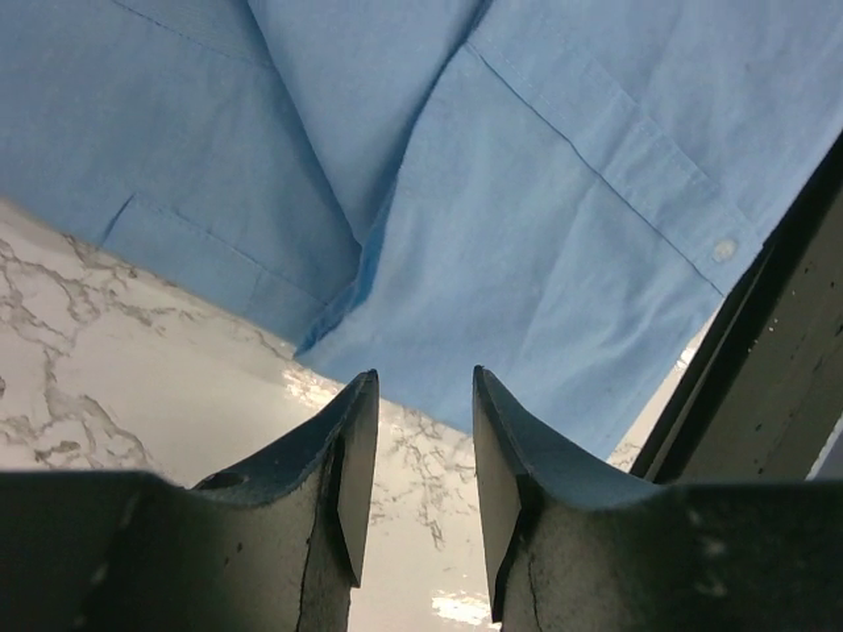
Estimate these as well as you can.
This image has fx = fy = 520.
the button at (725, 250) left/right of gripper - right
the blue cloth at (428, 190) distance from viewpoint - 0.187 m
the button at (725, 250) z-depth - 0.230 m
